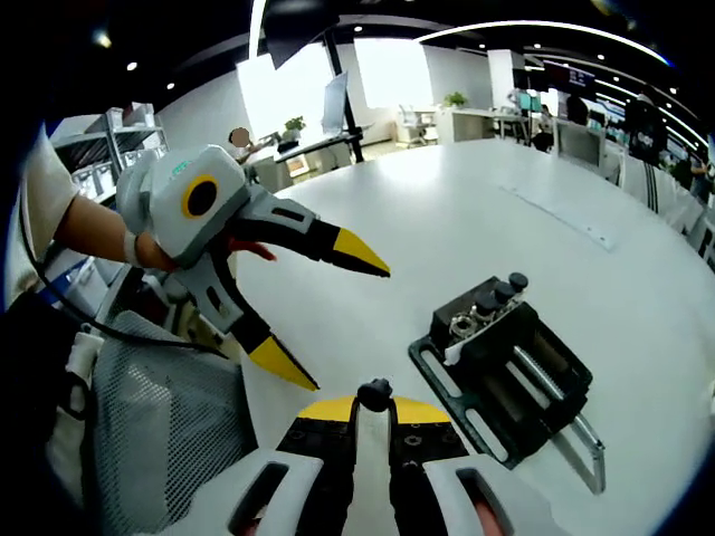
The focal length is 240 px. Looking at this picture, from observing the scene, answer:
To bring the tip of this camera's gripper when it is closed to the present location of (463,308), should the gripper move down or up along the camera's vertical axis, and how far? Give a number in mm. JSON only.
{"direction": "up", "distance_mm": 39}

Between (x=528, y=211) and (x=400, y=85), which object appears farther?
(x=400, y=85)

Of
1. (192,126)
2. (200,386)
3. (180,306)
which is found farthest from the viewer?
(192,126)

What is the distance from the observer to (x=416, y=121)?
354.8cm

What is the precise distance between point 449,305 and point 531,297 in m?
0.127

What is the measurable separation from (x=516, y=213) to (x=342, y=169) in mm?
570

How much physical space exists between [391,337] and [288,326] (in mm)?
126

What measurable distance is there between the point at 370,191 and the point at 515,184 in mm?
360

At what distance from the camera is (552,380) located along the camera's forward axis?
13.3 centimetres

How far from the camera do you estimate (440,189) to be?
481 mm

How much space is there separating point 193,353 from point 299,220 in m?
0.190

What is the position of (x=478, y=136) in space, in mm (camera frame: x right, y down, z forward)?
(1838, -2425, 3062)

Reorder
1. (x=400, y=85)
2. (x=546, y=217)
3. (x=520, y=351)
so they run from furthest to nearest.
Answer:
(x=400, y=85) → (x=546, y=217) → (x=520, y=351)

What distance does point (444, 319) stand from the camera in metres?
0.191

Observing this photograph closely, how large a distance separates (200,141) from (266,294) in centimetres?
460.9

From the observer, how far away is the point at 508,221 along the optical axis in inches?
13.81

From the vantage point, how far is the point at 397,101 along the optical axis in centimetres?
366.5

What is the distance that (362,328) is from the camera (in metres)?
0.256

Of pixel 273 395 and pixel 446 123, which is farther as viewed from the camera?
pixel 446 123

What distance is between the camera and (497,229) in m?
0.339

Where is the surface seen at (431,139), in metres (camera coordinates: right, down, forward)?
(1.207, -2.714, 3.751)

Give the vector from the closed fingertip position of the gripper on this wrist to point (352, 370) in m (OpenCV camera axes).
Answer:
(-0.019, 0.024, 0.096)

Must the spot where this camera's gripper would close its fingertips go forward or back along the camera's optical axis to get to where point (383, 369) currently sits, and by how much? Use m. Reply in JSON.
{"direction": "forward", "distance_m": 0.091}

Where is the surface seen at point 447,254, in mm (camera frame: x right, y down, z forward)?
(112, -41, 319)

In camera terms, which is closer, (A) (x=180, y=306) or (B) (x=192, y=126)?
(A) (x=180, y=306)

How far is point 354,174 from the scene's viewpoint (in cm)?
65.3

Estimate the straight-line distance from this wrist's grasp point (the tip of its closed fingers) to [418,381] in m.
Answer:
0.091
